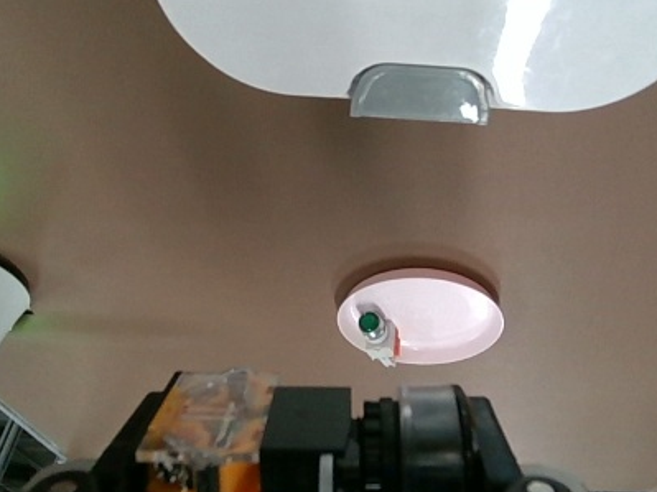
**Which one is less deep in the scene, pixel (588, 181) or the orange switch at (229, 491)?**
the orange switch at (229, 491)

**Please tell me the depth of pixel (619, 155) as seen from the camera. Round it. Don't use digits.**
fifty centimetres

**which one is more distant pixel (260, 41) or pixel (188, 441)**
pixel (260, 41)

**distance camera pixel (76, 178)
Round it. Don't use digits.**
sixty centimetres

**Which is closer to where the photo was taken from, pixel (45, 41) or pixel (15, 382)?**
pixel (45, 41)

